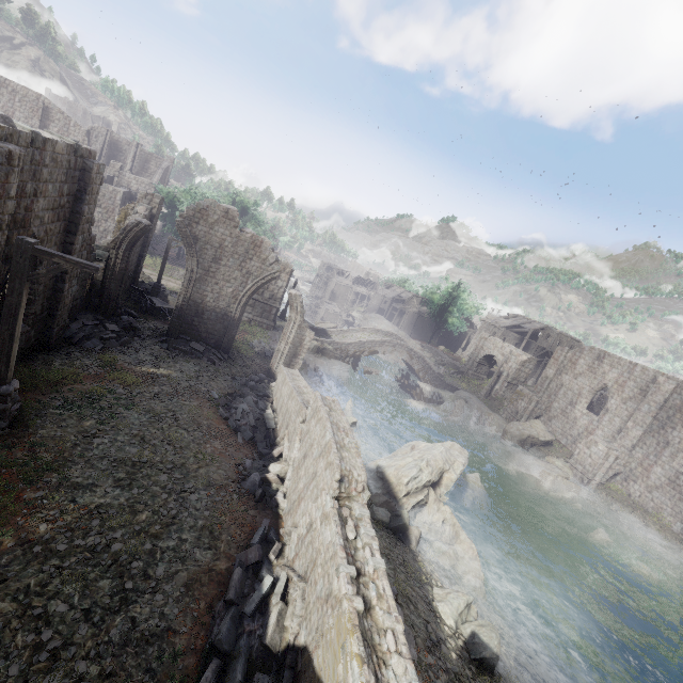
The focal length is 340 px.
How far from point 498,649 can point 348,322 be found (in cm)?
6501

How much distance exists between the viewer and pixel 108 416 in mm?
10430

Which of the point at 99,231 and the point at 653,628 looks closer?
the point at 653,628

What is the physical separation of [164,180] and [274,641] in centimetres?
6740

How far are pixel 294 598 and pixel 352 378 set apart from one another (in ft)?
86.7

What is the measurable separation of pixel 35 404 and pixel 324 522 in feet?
30.2

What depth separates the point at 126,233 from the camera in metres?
15.9

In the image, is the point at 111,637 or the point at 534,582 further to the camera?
the point at 534,582

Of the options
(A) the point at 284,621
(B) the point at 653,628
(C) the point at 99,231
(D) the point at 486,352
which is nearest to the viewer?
(A) the point at 284,621

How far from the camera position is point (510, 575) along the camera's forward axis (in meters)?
16.0

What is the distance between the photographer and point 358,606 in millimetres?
4727

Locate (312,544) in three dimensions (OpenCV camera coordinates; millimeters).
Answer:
(-558, 3867, 6496)

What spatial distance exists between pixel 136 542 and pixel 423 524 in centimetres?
1208

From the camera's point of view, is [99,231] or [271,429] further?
[99,231]

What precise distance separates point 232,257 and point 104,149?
55.1m

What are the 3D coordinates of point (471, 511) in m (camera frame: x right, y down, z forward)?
(7.65, 10.04, 20.14)

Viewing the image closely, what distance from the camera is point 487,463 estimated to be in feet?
88.8

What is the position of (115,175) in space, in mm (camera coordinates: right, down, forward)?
(-32014, -23538, 48438)

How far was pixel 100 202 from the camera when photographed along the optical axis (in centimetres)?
3322

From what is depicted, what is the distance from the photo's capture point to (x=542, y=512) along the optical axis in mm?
22891

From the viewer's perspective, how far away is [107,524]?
710 centimetres

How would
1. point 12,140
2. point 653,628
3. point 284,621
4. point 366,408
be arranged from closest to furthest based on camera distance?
1. point 284,621
2. point 12,140
3. point 653,628
4. point 366,408

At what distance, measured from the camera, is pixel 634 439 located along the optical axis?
27641mm
